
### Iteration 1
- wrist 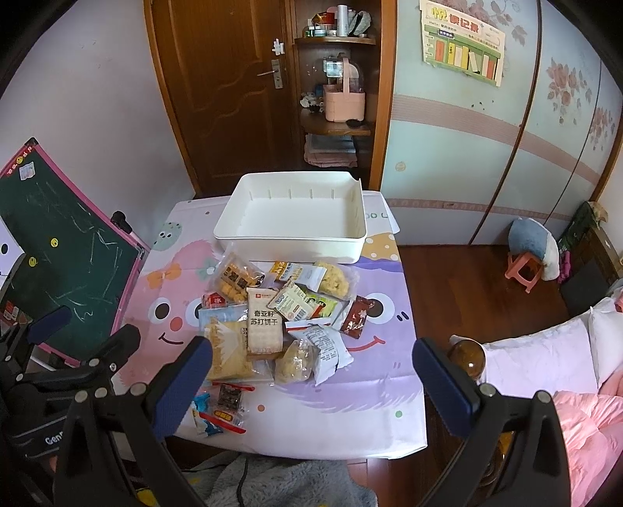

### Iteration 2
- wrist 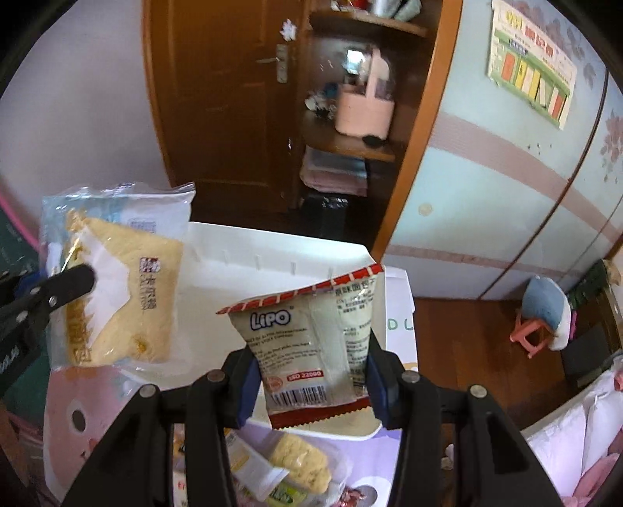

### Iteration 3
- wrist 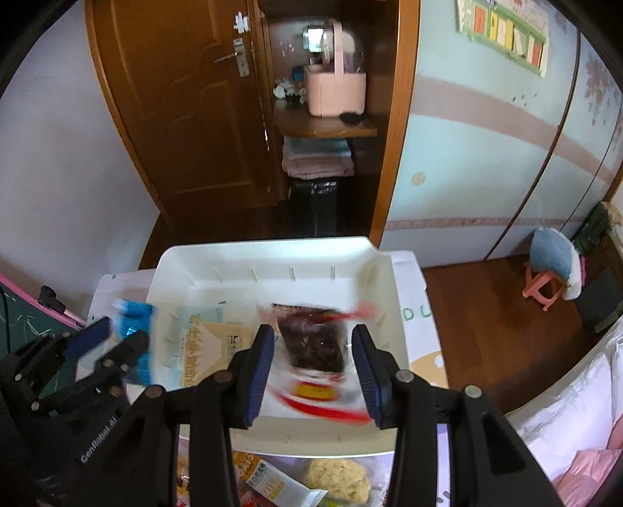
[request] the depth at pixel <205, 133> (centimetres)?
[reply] 97.8 cm
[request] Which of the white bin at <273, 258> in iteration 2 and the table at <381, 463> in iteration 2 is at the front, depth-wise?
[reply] The table
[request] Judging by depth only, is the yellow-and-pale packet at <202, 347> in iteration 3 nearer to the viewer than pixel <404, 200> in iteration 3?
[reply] Yes
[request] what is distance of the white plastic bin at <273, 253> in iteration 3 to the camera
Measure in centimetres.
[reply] 31.2 cm
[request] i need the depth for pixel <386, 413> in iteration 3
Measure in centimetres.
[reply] 6.5 cm
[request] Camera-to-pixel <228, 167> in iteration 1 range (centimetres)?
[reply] 154.8 cm
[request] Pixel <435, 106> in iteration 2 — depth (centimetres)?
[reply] 42.9 cm
